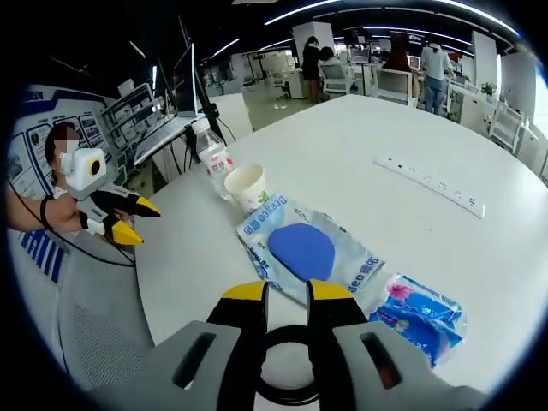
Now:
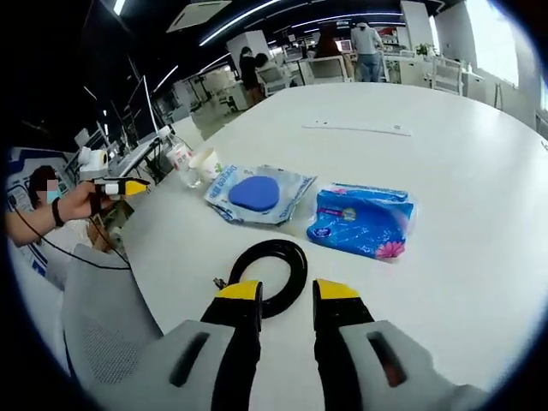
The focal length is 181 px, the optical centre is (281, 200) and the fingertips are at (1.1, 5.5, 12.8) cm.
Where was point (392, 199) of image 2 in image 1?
[446, 317]
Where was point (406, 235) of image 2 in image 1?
[442, 361]
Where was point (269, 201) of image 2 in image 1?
[318, 273]
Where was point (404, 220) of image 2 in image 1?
[446, 347]
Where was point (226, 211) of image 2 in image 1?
[261, 263]
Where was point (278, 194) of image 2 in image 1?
[332, 267]
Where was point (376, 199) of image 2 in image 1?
[433, 319]
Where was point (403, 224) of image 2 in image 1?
[444, 350]
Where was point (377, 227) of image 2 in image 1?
[421, 344]
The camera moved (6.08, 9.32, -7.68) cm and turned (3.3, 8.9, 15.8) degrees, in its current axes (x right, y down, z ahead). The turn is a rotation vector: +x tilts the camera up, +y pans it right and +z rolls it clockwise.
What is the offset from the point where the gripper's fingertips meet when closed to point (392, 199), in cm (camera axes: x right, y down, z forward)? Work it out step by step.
Match in image 1: (446, 317)
Lens distortion: too large to triangulate
Depth by eye ≈ 20.4 cm
Right of the camera ≈ 14.5 cm
Down from the camera ≈ -0.1 cm
From the fingertips = (right, down, depth) - fingertips = (14.5, -0.1, 20.4) - (1.1, 5.5, 12.8) = (13.4, -5.6, 7.6) cm
Is that point where the fingertips would close? no
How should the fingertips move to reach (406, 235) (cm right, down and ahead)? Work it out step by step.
Match in image 1: (442, 361)
Lens distortion: too large to triangulate
Depth by eye ≈ 17.2 cm
Right of the camera ≈ 14.6 cm
Down from the camera ≈ 4.0 cm
From the fingertips = (right, down, depth) - fingertips = (14.6, 4.0, 17.2) - (1.1, 5.5, 12.8) = (13.5, -1.5, 4.4) cm
Is that point where the fingertips would close? no
